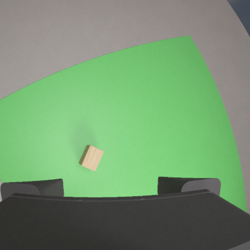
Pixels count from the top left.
1. On which side, left or right, of the fingers is the block?
left
2. How far forward, along the gripper's axis, is the block from the tips of the jaws? Give it in centimeters.
roughly 20.3 centimeters
